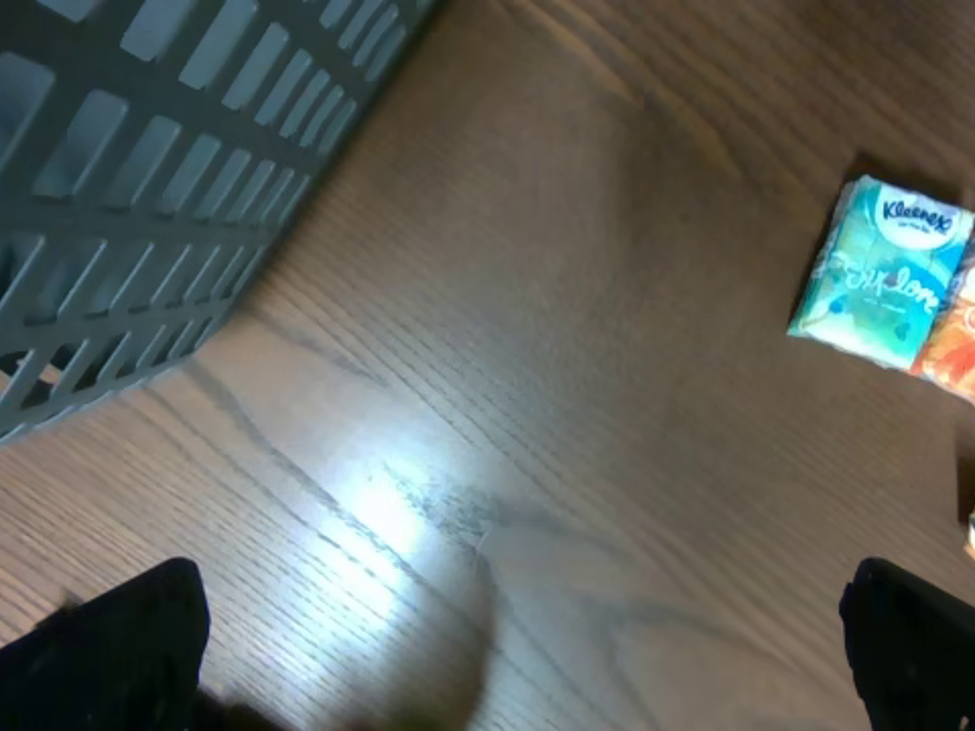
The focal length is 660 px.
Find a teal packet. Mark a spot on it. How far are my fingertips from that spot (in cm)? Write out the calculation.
Where the fingertips would meet: at (512, 600), depth ≈ 9.5 cm
Teal packet: at (900, 234), depth ≈ 28.1 cm
Ahead = object depth - fingertip depth = 28.1 - 9.5 = 18.6 cm
Right of the fingertips ≈ 16.5 cm
Down from the fingertips ≈ -9.1 cm
Total distance = √(ahead² + right² + down²) = √(18.6² + 16.5² + (-9.1)²) = 26.5 cm
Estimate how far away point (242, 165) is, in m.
0.21
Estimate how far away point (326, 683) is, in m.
0.35
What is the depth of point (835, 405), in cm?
32.1
